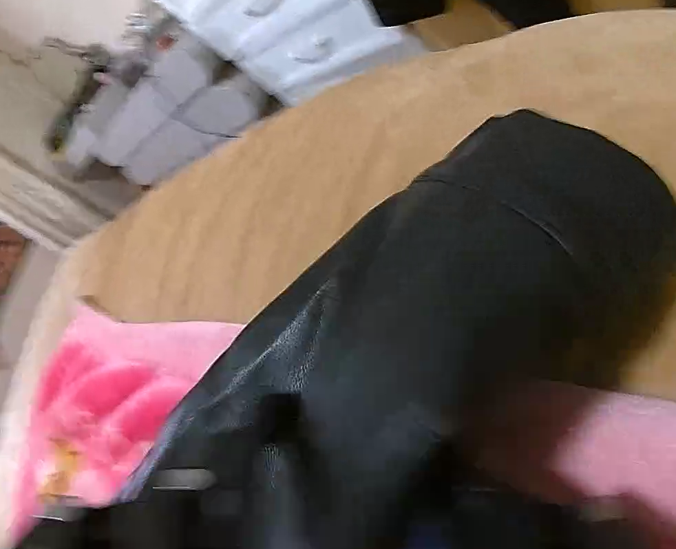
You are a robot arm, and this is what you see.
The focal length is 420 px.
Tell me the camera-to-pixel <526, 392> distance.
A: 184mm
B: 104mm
B
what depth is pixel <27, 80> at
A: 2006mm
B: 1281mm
A
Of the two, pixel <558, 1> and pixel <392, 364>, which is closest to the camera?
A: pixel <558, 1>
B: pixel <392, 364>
B
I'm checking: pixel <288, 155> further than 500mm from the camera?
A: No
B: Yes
A
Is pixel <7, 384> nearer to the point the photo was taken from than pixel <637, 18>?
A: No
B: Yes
A
